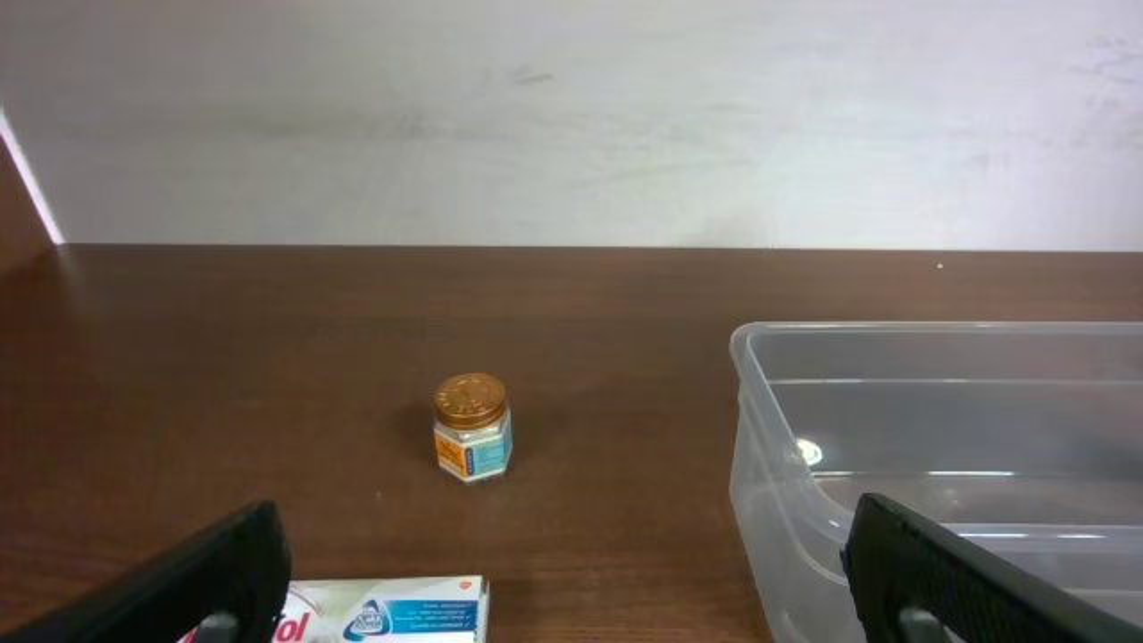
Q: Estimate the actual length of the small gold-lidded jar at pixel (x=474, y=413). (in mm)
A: 61 millimetres.
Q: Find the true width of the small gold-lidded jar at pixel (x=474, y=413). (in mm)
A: 43 millimetres.
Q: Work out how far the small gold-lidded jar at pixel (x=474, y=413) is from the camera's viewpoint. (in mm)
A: 319 millimetres.
